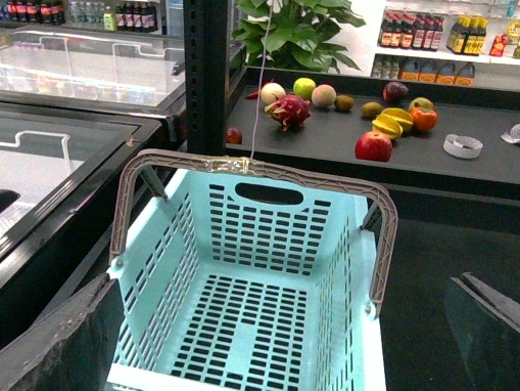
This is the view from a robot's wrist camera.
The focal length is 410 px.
Input: Must the end effector translate rightward to align with the tape-wrapped handle at <147, 159>? (yes/no)
Output: No
Input: If the end effector travels 16 cm straight along where it's pointed, does it stop short of the tape-wrapped handle at <147, 159>? (yes/no)
Output: Yes
